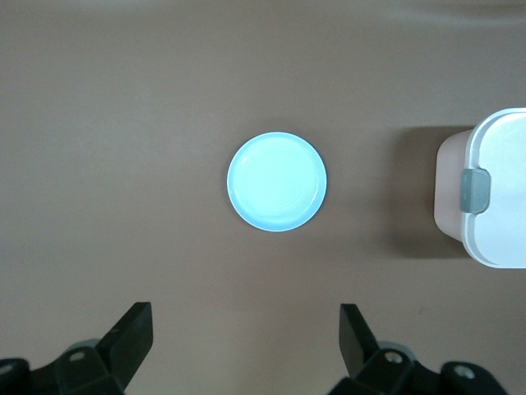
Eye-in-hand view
the blue plate camera depth: 607 millimetres
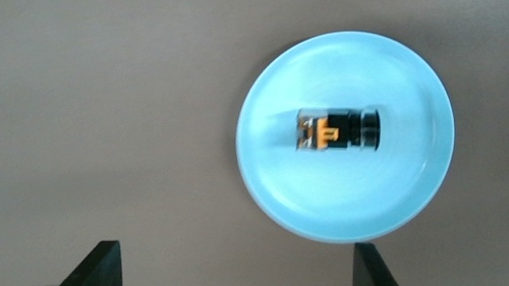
the blue plate camera depth: 362 millimetres
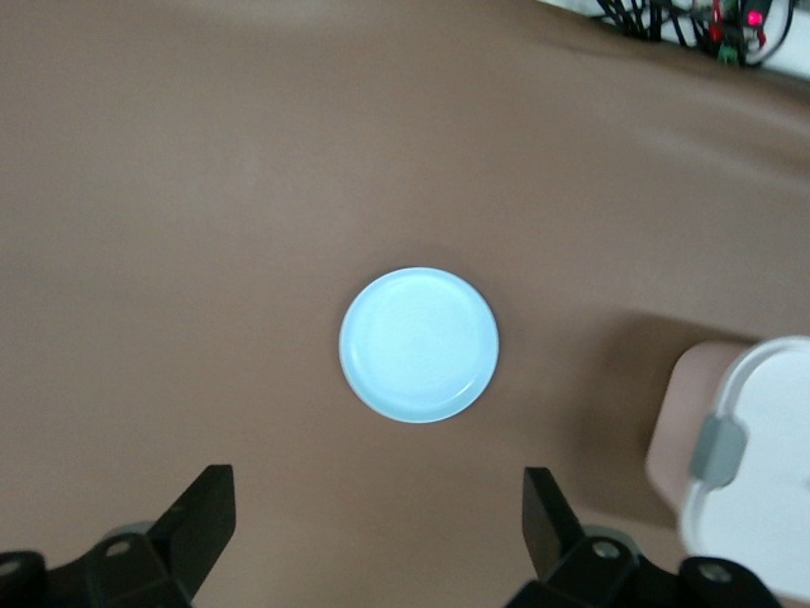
the blue plate camera depth: 591 millimetres
